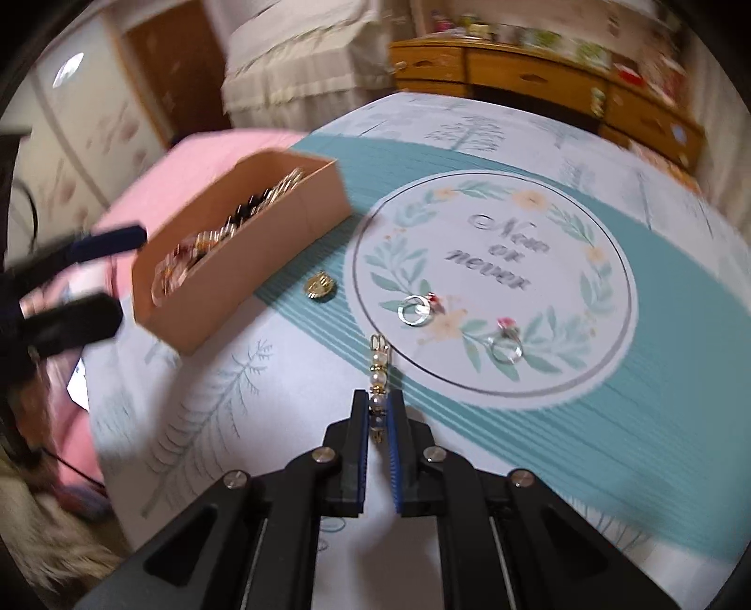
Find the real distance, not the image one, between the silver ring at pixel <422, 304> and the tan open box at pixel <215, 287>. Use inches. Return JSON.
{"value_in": 5.2}
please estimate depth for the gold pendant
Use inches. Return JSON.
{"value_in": 7.0}
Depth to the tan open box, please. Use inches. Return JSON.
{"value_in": 6.5}
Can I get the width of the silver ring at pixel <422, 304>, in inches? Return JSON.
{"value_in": 0.7}
